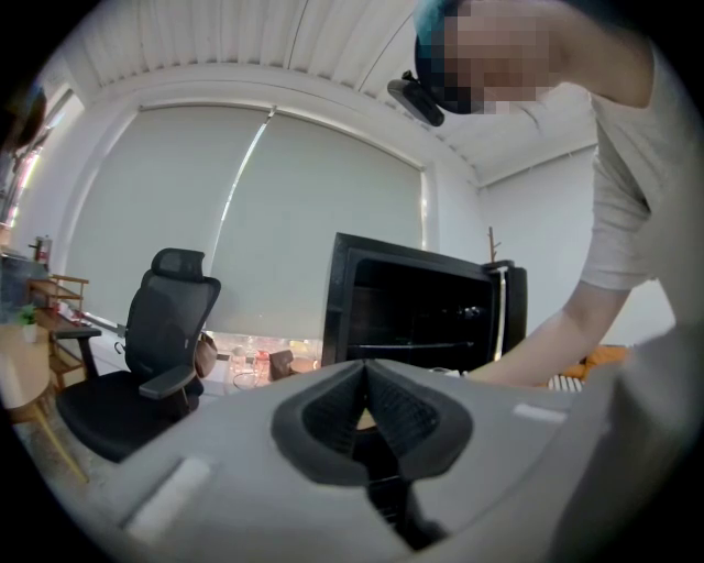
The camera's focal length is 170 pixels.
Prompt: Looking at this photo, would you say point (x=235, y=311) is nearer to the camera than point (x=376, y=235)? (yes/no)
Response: yes

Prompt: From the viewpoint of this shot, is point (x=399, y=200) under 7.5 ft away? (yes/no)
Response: yes

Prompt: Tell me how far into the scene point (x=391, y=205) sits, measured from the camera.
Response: 4.9 ft

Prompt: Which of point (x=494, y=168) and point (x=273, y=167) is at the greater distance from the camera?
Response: point (x=494, y=168)

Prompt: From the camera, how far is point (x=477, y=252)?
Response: 5.8 ft

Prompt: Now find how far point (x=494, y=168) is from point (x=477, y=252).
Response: 4.1 ft

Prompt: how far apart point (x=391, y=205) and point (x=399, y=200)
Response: 0.5 ft

